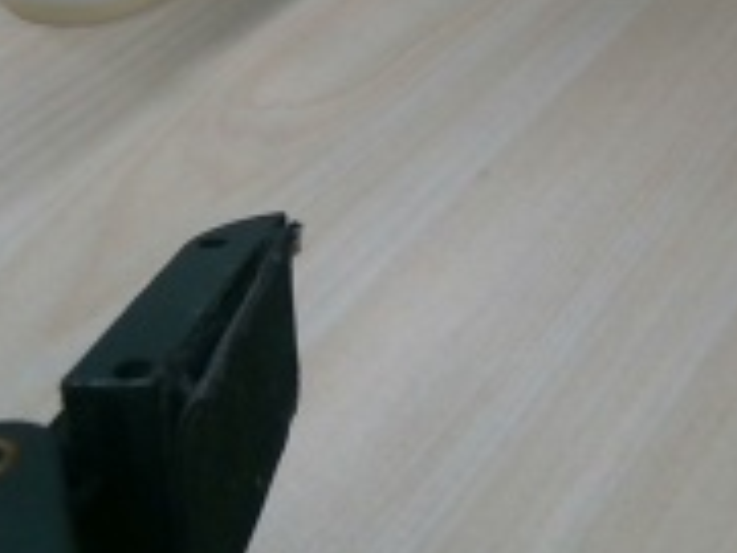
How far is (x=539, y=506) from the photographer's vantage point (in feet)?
0.643

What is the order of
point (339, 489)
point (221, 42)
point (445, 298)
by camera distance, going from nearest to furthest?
point (339, 489)
point (445, 298)
point (221, 42)

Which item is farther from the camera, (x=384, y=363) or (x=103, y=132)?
(x=103, y=132)

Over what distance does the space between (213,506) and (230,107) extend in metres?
0.203

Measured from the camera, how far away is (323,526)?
0.647ft

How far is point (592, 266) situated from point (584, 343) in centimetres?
2.3

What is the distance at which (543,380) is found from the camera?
21.2 cm

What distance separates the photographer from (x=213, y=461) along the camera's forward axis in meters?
0.077

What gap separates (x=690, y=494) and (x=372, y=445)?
73 millimetres

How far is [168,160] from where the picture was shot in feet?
0.841

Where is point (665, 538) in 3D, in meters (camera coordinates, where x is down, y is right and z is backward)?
(0.057, 0.065, -0.190)

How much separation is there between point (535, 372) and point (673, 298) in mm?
43

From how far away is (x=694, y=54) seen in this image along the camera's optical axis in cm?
27.0

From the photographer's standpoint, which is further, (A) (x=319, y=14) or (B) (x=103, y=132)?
(A) (x=319, y=14)

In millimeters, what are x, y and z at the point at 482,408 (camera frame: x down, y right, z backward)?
(31, 28, -209)

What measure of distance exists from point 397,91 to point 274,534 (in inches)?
5.29

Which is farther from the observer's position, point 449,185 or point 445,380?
point 449,185

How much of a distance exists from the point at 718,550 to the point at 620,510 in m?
0.022

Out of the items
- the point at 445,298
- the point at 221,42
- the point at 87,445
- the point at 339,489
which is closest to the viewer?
the point at 87,445

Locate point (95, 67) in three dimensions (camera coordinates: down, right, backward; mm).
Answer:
(-65, -82, -278)

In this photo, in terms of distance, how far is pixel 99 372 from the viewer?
72 mm

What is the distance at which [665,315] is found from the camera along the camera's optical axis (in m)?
0.220

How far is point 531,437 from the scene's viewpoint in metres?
0.205
